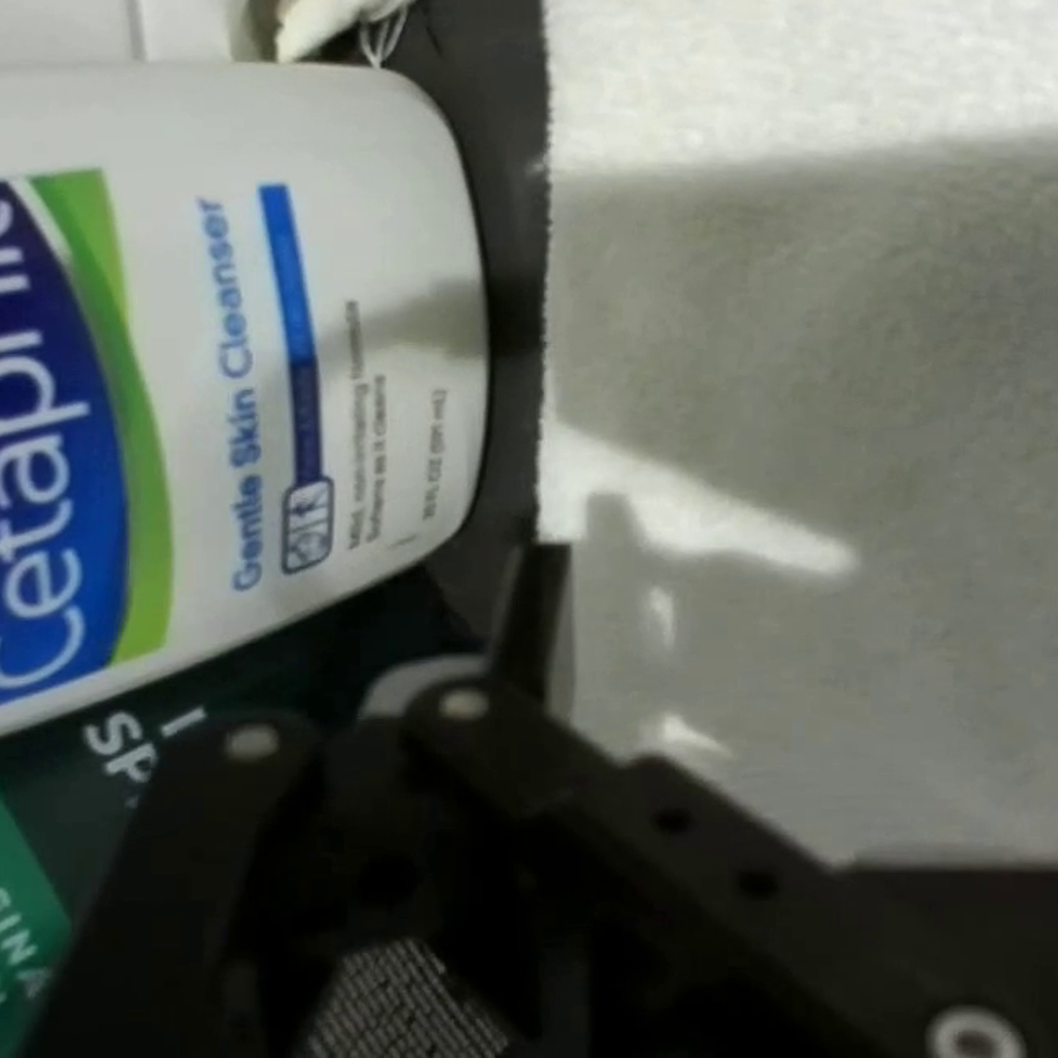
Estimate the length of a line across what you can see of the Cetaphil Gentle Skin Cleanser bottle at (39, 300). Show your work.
Actual size: about 9.7 cm
Endpoints: (23, 75), (70, 708)
Size in the image = sqrt((70 - 23)^2 + (708 - 75)^2) = 635 px
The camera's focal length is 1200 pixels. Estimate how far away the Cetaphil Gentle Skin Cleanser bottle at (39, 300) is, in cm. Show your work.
Depth = focal length * actual size / size in the image = 1200 * 9.7 / 635 = 18.3 cm
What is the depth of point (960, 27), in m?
0.159
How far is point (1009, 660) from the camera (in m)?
0.183
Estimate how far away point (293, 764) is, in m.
0.105
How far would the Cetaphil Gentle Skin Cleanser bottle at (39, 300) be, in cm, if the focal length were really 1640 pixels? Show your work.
Depth = focal length * actual size / size in the image = 1640 * 9.7 / 635 = 25.1 cm
